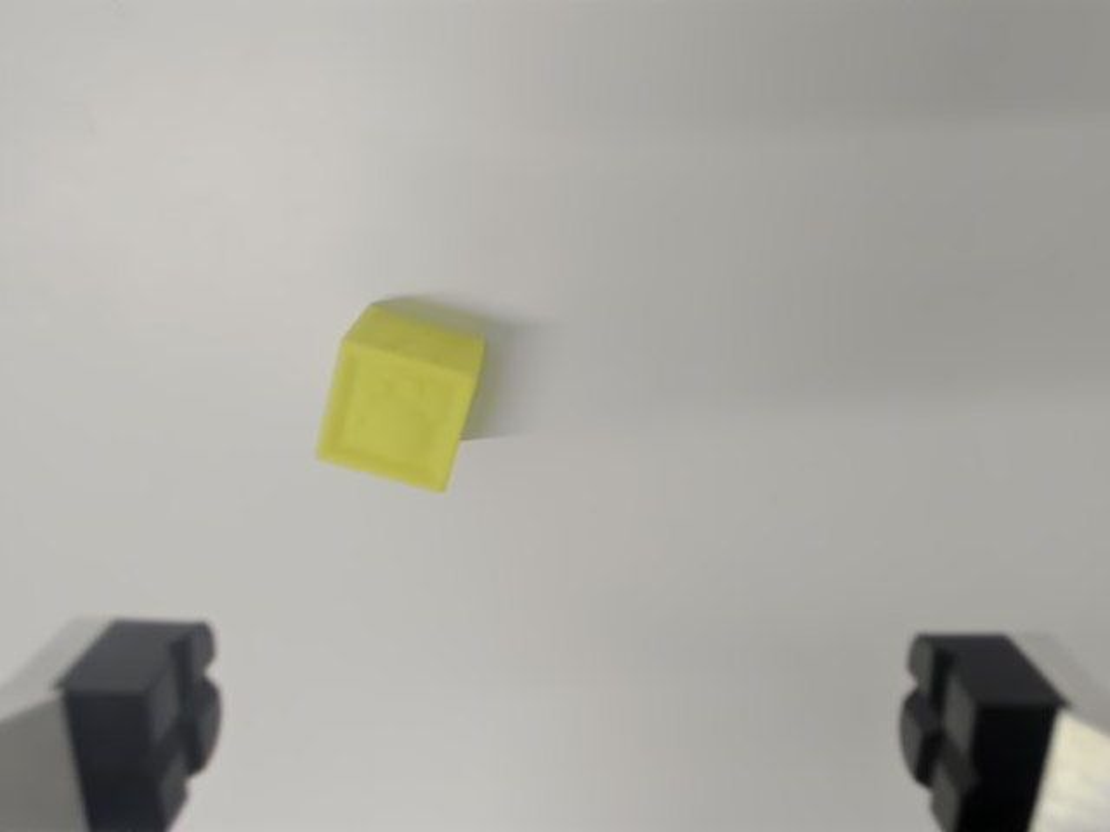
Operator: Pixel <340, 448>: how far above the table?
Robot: 5.8 cm
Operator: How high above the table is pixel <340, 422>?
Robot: 5.7 cm
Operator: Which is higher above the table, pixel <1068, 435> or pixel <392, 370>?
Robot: pixel <392, 370>
